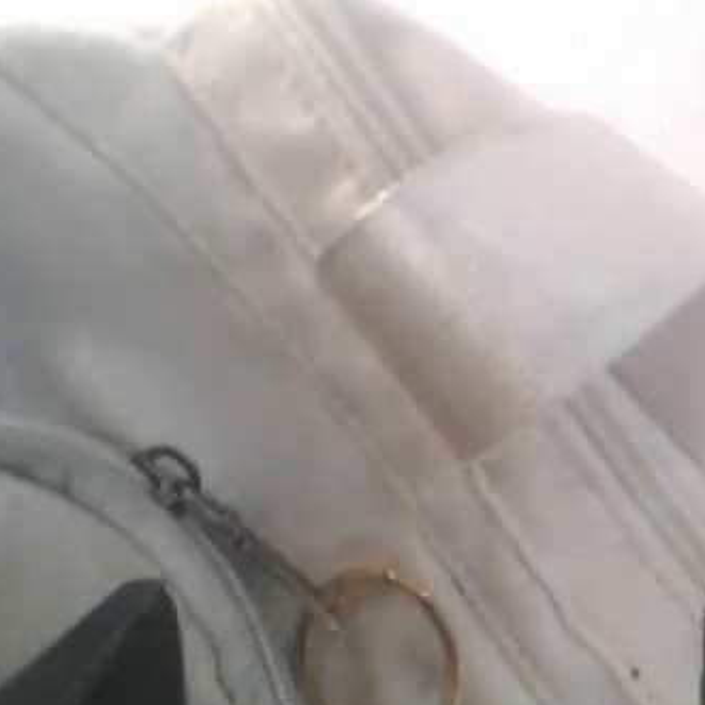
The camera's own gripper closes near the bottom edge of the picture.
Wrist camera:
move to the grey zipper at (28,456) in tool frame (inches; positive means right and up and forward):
(-2.2, 0.6, 1.1)
